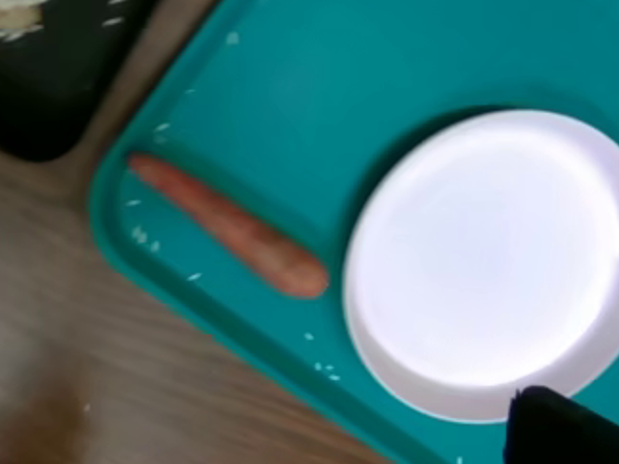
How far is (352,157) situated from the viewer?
13.79 inches

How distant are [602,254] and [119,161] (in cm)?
29.2

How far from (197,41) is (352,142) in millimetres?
103

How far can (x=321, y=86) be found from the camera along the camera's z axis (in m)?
0.335

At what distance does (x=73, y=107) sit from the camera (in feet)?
0.999

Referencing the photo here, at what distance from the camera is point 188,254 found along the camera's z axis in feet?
1.126

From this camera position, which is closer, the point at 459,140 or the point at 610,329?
the point at 459,140

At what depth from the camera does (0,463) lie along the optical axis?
1.160ft

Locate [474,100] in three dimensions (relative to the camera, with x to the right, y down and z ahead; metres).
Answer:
(0.091, -0.074, 0.359)

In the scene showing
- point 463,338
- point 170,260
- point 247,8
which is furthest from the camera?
point 463,338

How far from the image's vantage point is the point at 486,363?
16.08 inches

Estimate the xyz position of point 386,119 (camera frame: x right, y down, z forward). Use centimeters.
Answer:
(4.1, -6.2, 34.9)

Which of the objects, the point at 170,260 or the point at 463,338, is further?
the point at 463,338

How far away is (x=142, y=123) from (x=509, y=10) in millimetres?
208

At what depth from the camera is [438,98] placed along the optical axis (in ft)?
1.159

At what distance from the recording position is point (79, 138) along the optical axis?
0.288m

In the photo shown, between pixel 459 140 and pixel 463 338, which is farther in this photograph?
pixel 463 338

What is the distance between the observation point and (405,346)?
391mm

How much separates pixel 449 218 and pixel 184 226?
0.152 meters

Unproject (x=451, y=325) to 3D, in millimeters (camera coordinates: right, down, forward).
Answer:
(83, 56, 394)

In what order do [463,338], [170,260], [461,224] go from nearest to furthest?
1. [170,260]
2. [461,224]
3. [463,338]

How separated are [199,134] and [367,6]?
0.112 metres

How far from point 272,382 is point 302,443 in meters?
0.048
